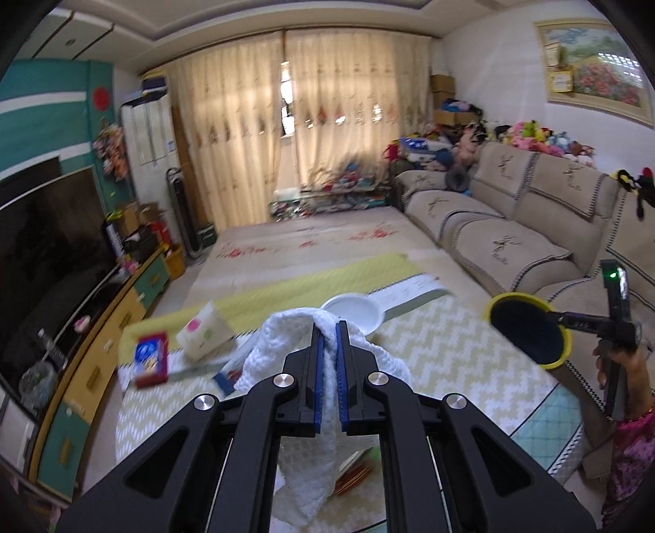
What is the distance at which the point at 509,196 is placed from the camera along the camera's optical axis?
147.0 centimetres

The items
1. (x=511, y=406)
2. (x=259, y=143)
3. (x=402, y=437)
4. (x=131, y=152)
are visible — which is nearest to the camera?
(x=402, y=437)

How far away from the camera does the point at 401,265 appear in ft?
1.700

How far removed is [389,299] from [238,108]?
2.691 m

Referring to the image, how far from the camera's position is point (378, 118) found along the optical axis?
242.5 cm

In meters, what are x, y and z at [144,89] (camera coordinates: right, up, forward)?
(-1.727, 1.731, 1.453)

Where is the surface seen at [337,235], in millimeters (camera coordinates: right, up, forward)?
(102, 289, 2047)

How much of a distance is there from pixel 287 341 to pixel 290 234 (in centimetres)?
211.2

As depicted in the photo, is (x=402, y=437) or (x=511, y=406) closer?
(x=402, y=437)

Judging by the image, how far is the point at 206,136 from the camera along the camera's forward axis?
2.275 meters

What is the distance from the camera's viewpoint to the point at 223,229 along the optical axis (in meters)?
2.672

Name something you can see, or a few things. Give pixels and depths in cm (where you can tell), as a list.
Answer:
- white knobbly paper towel (283,353)
- white bowl (356,314): 37.1 cm
- tissue pack (203,332): 34.3 cm

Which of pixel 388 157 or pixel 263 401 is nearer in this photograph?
pixel 263 401

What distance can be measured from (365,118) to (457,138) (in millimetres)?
1031

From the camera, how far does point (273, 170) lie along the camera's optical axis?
8.468ft

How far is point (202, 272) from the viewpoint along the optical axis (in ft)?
5.807

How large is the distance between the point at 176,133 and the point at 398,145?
7.852ft

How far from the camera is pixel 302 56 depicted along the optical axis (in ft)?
6.468
